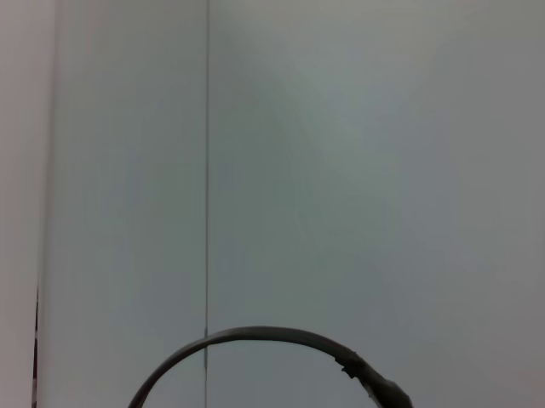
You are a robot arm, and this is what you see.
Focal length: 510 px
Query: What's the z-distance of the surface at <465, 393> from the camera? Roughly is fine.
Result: 396 millimeters
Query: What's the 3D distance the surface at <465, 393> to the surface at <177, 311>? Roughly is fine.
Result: 361 millimeters
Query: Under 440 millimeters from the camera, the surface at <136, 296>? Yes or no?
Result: no
